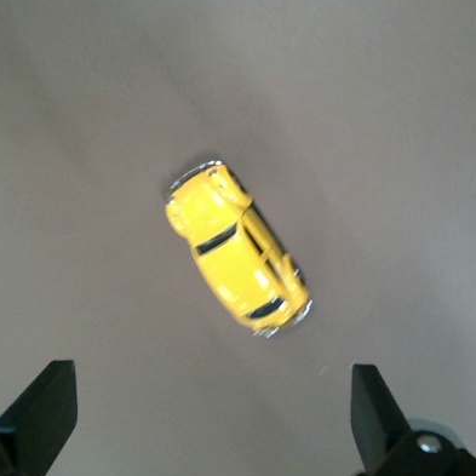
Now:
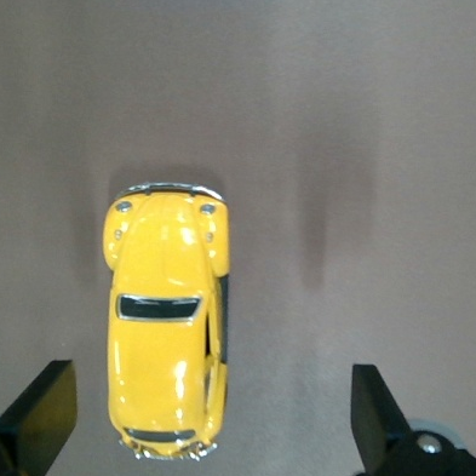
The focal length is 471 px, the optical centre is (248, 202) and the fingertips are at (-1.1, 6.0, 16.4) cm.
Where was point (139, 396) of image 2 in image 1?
[242, 294]
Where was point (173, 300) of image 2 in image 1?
[223, 232]
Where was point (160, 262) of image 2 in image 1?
[205, 216]
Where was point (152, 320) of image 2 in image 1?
[217, 248]
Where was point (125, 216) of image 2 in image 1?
[175, 204]
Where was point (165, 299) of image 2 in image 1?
[218, 234]
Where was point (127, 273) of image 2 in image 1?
[192, 232]
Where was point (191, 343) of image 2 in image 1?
[247, 250]
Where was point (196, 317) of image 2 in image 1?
[238, 233]
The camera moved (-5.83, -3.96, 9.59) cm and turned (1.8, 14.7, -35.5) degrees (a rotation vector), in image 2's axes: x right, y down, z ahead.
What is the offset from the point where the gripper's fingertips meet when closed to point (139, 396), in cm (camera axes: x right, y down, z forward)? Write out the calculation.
In image 1: (242, 294)
Lens distortion: small
Without the rotation = (242, 294) rotated by (-1.8, -14.7, 35.5) degrees = (64, 254)
Parallax in y = 254 - 396 = -142 px
Pixels from centre = 254 - 202 = 52 px
Depth = (focal length * move down - pixels from centre * move ahead) / parallax = (471 * (-3.96) - 52 * 9.59) / (-142) = (-1865.16 - 498.68) / (-142) = -2363.84 / (-142) = 16.6 cm
Right of the camera = (x - centre x) * depth / focal length = (139 - 248) * 16.6 / 471 = -3.8 cm
Down from the camera = (y - centre y) * depth / focal length = (396 - 202) * 16.6 / 471 = 6.8 cm
Offset = (right, down, depth) - fingertips = (-3.8, 6.8, 16.6) - (-1.1, 6.0, 16.4) = (-2.7, 0.8, 0.2) cm
If I closed now, would that point be between the fingertips? maybe
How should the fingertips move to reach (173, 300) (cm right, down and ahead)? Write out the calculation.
In image 1: (223, 232)
Lens distortion: small
Without the rotation = (223, 232) rotated by (-1.8, -14.7, 35.5) degrees = (87, 189)
Parallax in y = 189 - 300 = -111 px
Pixels from centre = 189 - 202 = -13 px
Depth = (focal length * move down - pixels from centre * move ahead) / parallax = (471 * (-3.96) - (-13) * 9.59) / (-111) = (-1865.16 - (-124.67)) / (-111) = -1740.49 / (-111) = 15.7 cm
Right of the camera = (x - centre x) * depth / focal length = (173 - 248) * 15.7 / 471 = -2.5 cm
Down from the camera = (y - centre y) * depth / focal length = (300 - 202) * 15.7 / 471 = 3.3 cm
Offset = (right, down, depth) - fingertips = (-2.5, 3.3, 15.7) - (-1.1, 6.0, 16.4) = (-1.4, -2.7, -0.7) cm
If I closed now, would that point be between the fingertips? no
